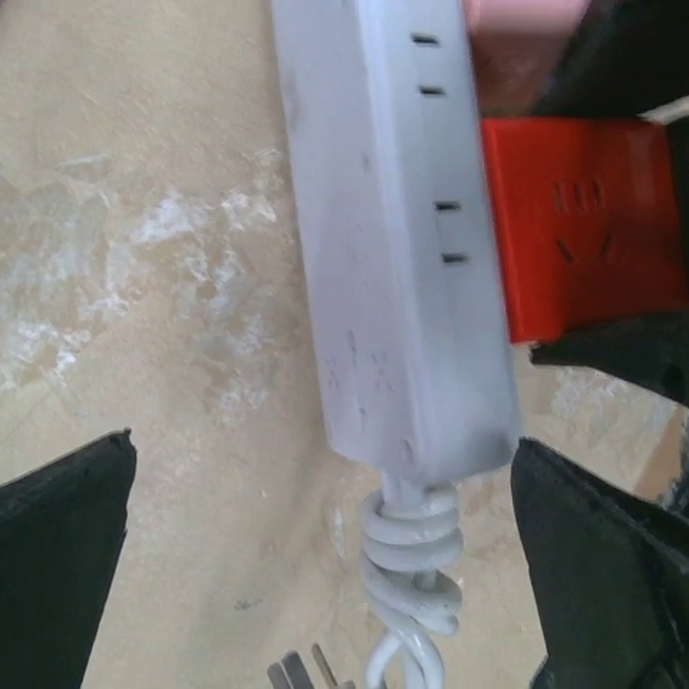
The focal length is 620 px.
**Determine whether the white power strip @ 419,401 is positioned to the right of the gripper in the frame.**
yes

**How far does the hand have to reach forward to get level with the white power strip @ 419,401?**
around 0.7 centimeters

